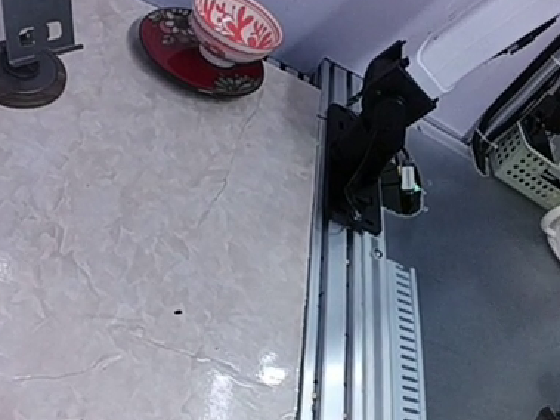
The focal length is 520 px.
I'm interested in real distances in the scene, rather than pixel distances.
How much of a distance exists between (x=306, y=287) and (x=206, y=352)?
124mm

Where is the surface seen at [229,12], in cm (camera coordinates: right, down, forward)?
(-6.3, -24.1, 60.9)

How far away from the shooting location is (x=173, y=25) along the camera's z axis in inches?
23.16

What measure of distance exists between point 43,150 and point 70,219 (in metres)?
0.072

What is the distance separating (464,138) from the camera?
0.815 metres

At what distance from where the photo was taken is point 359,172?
22.27 inches

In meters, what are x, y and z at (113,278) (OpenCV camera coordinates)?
(-0.126, 0.052, 0.379)

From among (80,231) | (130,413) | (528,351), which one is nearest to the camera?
(130,413)

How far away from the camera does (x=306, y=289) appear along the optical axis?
0.469m

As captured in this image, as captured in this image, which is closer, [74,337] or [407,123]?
[74,337]

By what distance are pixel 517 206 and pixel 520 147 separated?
10.0cm

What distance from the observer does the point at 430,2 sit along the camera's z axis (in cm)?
67.2

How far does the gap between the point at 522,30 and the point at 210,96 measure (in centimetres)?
33.4

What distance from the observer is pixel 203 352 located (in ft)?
1.245

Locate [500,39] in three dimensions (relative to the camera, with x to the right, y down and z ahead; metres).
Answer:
(0.208, -0.162, 0.447)

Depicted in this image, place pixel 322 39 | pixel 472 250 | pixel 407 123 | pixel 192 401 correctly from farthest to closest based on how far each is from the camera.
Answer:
1. pixel 322 39
2. pixel 472 250
3. pixel 407 123
4. pixel 192 401

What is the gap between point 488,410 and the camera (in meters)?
0.480

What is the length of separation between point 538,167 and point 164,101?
0.583 metres

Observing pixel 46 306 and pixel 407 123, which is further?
pixel 407 123

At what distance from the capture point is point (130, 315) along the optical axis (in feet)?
1.207

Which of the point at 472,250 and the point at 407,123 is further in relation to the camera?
the point at 472,250

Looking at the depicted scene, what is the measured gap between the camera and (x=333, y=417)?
0.397 m

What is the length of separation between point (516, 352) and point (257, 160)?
37.3cm
